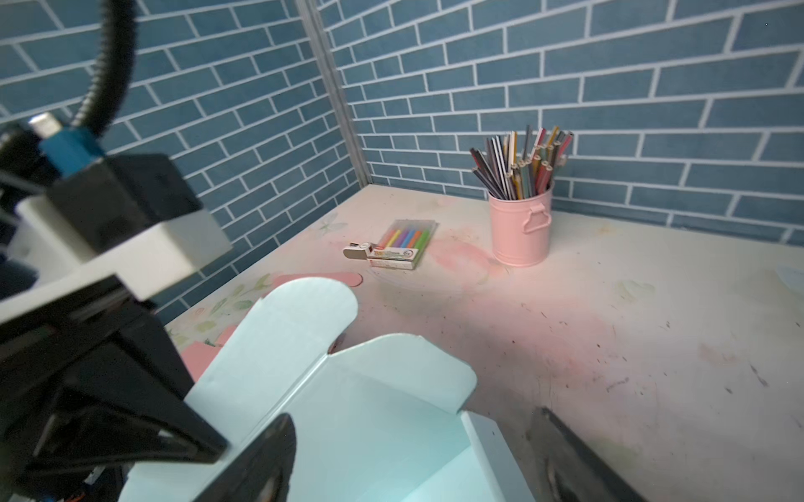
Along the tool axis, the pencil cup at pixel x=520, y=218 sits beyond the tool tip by 337 mm.
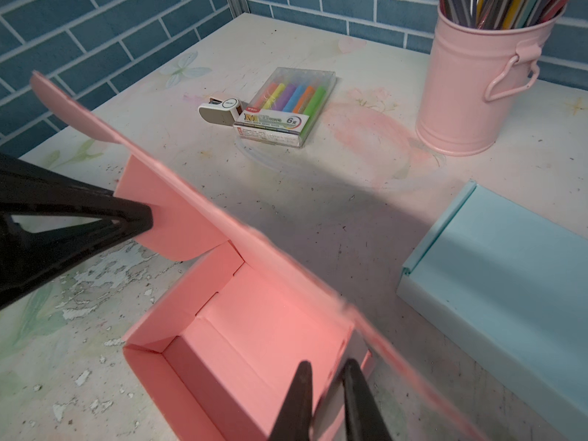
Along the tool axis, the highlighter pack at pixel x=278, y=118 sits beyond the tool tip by 301 mm.
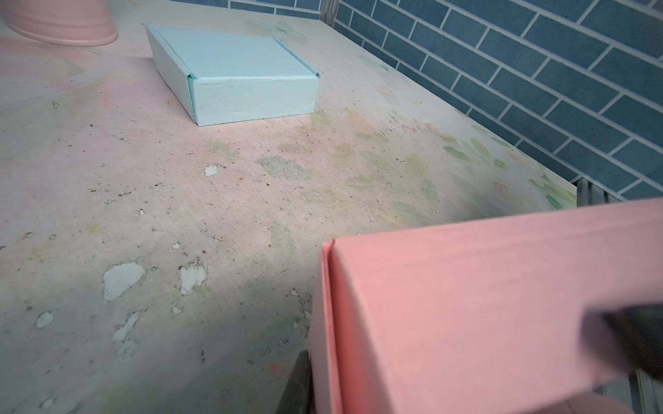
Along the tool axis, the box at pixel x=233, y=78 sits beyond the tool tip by 198 mm.
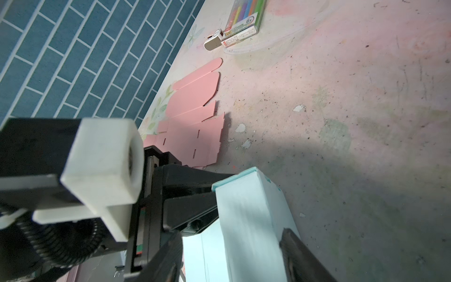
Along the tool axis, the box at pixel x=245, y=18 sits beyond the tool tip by 403 mm.
